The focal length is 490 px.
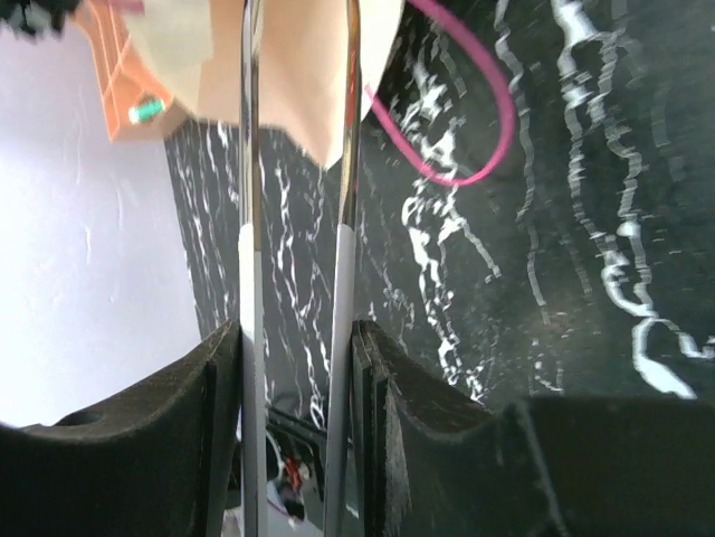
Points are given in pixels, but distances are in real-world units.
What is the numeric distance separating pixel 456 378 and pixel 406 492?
0.279 metres

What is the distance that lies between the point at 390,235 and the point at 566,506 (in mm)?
342

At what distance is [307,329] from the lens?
503 mm

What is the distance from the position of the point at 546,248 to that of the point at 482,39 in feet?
0.404

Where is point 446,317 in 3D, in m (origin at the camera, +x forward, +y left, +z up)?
(0.339, -0.061, -0.034)

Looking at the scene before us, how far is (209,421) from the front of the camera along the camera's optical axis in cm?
10.2

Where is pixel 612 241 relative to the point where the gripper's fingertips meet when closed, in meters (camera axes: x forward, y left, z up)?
(0.093, -0.141, 0.032)

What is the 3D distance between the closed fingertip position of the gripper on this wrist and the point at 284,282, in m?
0.386

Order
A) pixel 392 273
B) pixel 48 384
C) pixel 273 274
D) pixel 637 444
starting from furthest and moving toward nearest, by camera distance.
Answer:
pixel 48 384, pixel 273 274, pixel 392 273, pixel 637 444

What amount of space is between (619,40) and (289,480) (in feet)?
1.846

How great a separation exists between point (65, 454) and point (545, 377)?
0.911 feet

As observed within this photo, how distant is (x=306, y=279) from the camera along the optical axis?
48.8cm

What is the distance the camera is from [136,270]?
0.798 m

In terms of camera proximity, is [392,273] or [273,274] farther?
[273,274]

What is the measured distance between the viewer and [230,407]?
12.5 cm

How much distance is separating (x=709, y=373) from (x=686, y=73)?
126mm

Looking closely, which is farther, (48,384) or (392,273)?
(48,384)

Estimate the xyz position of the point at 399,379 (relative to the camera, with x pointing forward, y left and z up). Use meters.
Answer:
(0.096, -0.008, -0.022)

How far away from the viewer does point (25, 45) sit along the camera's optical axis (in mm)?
706

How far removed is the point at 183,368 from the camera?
0.102 meters

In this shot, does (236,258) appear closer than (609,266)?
No

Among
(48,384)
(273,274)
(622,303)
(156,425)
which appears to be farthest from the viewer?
(48,384)

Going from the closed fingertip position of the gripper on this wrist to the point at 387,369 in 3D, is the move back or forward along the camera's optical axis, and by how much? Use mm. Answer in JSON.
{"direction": "back", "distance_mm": 45}

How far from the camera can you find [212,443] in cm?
10.5

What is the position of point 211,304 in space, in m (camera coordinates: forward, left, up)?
(0.743, 0.228, -0.057)

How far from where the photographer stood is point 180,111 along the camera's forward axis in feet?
2.170

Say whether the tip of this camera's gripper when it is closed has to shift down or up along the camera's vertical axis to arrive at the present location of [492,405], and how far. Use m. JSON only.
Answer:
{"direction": "down", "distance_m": 0.070}
